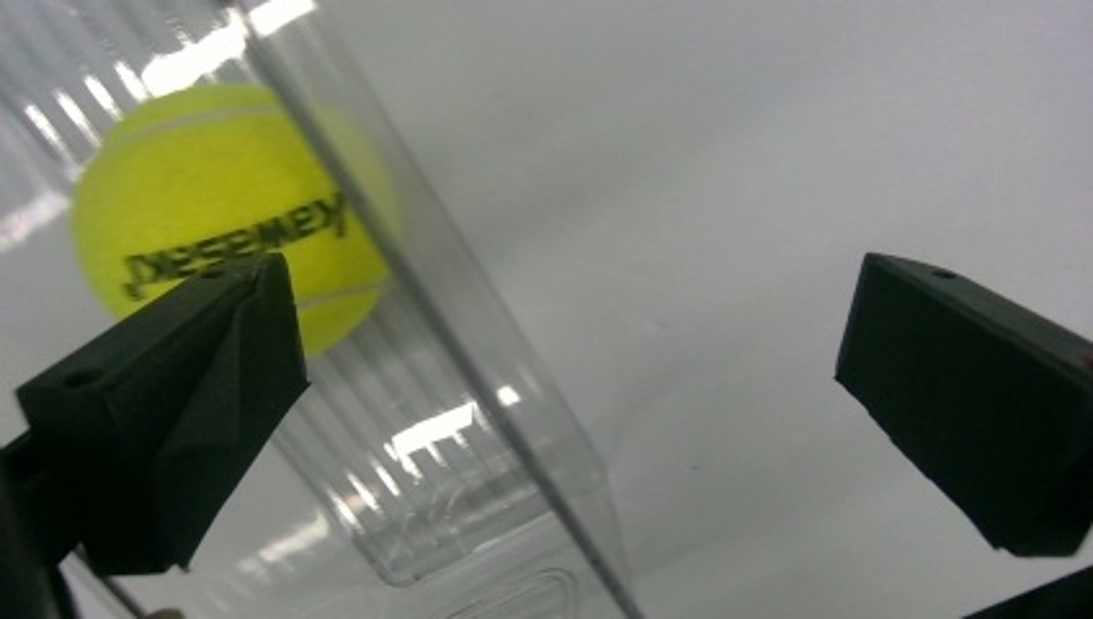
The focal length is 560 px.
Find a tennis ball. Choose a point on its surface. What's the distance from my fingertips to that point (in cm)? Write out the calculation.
Where the fingertips would meet: pixel (571, 285), depth ≈ 10.8 cm
Tennis ball: pixel (207, 189), depth ≈ 10.3 cm
Forward = object depth − fingertip depth = 10.3 − 10.8 = -0.5 cm
Right of the fingertips ≈ -6.8 cm
Down from the fingertips ≈ -1.8 cm
Total distance = √(forward² + right² + down²) = √((-0.5)² + (-6.8)² + (-1.8)²) = 7.1 cm
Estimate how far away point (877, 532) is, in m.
0.21
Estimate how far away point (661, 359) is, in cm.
18.6
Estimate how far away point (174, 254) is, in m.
0.10
